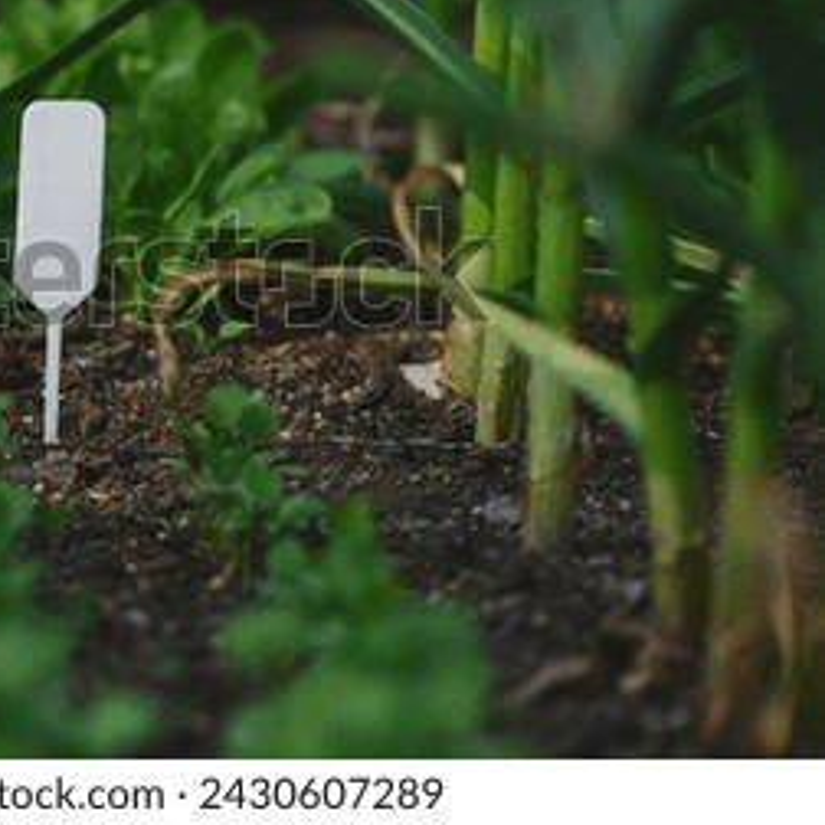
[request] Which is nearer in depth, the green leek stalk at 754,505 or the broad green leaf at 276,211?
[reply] Between the green leek stalk at 754,505 and the broad green leaf at 276,211, the one closer to the camera is the green leek stalk.
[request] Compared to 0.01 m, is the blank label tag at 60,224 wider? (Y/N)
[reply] Y
